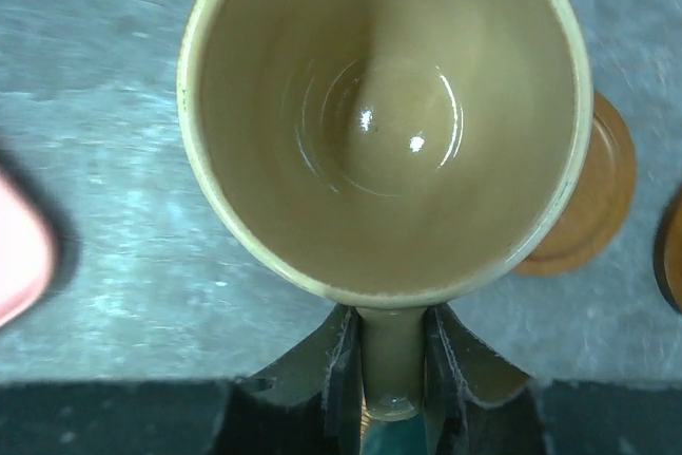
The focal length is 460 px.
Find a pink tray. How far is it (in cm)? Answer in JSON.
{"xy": [2, 237], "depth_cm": 22.2}
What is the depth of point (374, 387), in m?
0.13
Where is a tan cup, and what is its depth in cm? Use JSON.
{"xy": [384, 108], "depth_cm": 14.6}
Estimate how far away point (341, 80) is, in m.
0.14
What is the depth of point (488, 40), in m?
0.12
